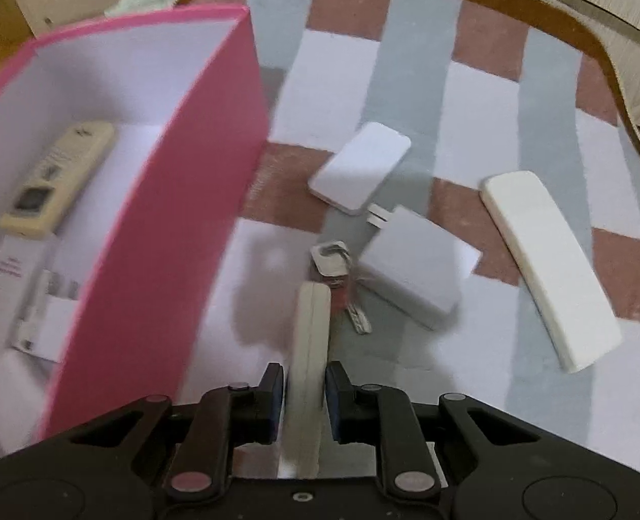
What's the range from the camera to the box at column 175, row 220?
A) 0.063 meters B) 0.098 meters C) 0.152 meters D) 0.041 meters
C
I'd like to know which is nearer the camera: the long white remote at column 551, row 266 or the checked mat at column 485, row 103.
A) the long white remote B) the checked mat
A
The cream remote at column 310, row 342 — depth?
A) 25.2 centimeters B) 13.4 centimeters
B
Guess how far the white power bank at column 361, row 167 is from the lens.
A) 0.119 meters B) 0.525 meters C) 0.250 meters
C
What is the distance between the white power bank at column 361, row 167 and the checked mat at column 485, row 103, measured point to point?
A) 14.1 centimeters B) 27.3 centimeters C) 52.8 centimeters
A
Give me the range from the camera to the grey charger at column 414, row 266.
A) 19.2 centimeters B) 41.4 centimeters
A
